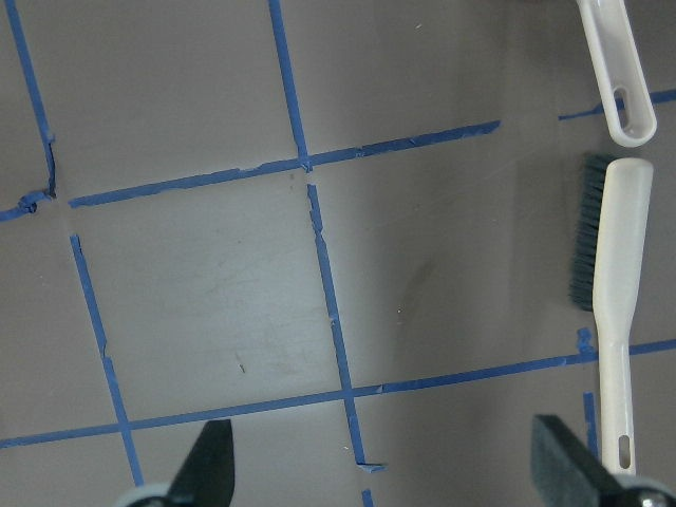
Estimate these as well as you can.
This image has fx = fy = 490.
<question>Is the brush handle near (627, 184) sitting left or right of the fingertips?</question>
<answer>Right, judging by the image.</answer>
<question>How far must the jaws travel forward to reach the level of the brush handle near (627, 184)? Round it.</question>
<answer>Roughly 26 cm ahead of the tips.</answer>
